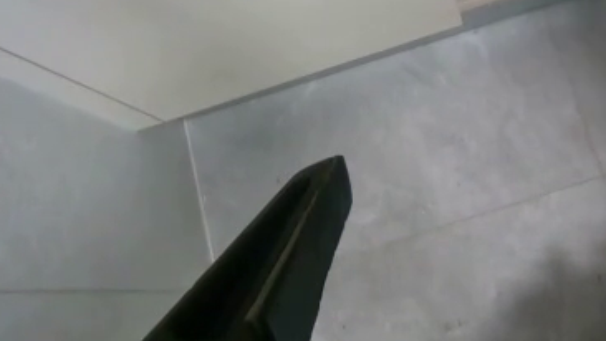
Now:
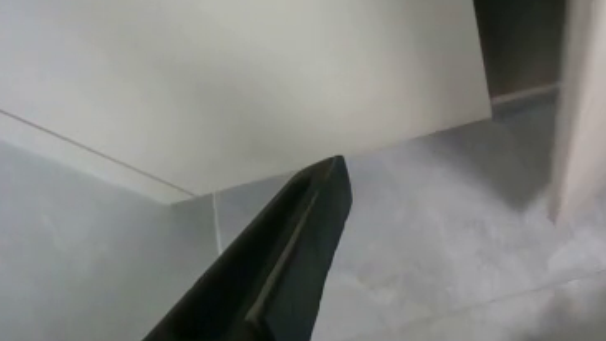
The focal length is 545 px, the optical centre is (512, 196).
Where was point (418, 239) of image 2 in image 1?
[396, 158]
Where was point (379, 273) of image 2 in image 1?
[359, 195]
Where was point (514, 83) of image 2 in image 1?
out of view
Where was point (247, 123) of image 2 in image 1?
[201, 32]
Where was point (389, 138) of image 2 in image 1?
[357, 51]
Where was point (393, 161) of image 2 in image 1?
[366, 81]
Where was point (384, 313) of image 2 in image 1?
[367, 233]
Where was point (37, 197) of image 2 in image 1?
out of view
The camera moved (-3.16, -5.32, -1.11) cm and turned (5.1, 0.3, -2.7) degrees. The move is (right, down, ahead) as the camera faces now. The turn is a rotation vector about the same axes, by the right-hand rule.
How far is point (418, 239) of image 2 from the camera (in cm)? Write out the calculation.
Same point in image 1: (396, 158)
Lens distortion: small
Without the rotation = (396, 158) rotated by (-5.1, -0.3, 2.7) degrees = (394, 201)
Parallax in y = 201 - 239 = -38 px
Pixels from centre = 201 - 196 = 5 px
Depth = (focal length × move down - pixels from centre × move ahead) / parallax = (545 × (-5.32) - 5 × (-1.11)) / (-38) = (-2899.4 - (-5.55)) / (-38) = -2893.85 / (-38) = 76.2 cm
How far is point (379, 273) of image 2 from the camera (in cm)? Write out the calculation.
Same point in image 1: (359, 195)
Lens distortion: small
Without the rotation = (359, 195) rotated by (-5.1, -0.3, 2.7) degrees = (354, 236)
Parallax in y = 236 - 273 = -37 px
Pixels from centre = 236 - 196 = 40 px
Depth = (focal length × move down - pixels from centre × move ahead) / parallax = (545 × (-5.32) - 40 × (-1.11)) / (-37) = (-2899.4 - (-44.4)) / (-37) = -2855 / (-37) = 77.2 cm
